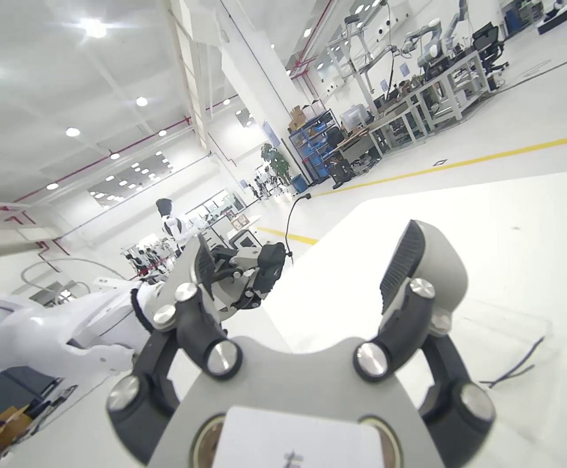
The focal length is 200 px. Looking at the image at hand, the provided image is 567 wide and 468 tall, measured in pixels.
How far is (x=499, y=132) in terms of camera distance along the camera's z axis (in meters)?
2.208

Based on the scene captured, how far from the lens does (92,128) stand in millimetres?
4878

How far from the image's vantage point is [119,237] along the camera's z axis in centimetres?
574.6

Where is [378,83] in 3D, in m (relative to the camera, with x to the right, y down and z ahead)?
(1.841, -3.187, 4.631)

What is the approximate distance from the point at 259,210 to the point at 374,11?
5414 mm

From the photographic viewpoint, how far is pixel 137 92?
5026mm

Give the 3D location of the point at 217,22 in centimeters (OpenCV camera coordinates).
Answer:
(-169.2, -398.7, 401.4)

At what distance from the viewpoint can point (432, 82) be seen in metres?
3.099

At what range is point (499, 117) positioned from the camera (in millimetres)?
2523

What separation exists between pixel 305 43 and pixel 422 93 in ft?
14.847

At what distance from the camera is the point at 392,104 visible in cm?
383.6

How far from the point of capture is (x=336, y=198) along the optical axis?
3.442 m

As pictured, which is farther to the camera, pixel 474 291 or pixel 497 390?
pixel 474 291

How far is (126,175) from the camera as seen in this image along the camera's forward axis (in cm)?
592.7

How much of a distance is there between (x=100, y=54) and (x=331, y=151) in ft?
16.467

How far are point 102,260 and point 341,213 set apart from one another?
22.938 feet

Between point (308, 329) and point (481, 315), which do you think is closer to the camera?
point (481, 315)

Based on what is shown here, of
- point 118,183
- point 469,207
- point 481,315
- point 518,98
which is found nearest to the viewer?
point 481,315

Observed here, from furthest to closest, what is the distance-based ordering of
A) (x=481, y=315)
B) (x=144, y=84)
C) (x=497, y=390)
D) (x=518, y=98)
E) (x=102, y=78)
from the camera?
(x=144, y=84) → (x=102, y=78) → (x=518, y=98) → (x=481, y=315) → (x=497, y=390)

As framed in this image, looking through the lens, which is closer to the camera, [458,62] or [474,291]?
[474,291]

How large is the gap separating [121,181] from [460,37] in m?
8.741

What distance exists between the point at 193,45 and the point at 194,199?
12.767ft

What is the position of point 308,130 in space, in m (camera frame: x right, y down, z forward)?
(0.177, -2.086, 4.655)
